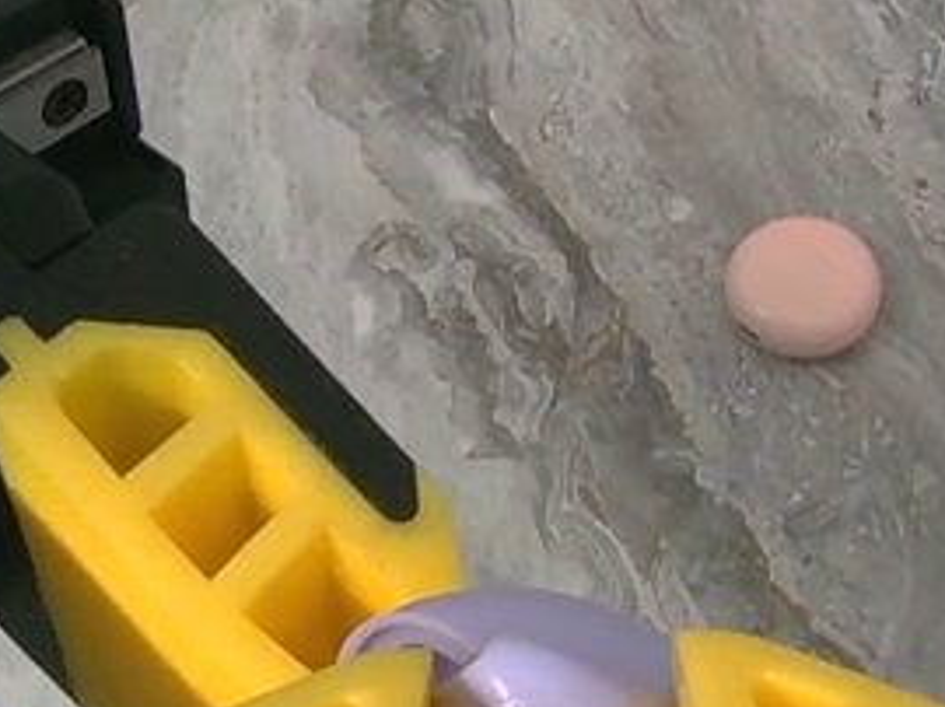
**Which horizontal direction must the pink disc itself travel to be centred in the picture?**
left

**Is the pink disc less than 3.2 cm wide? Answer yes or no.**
no

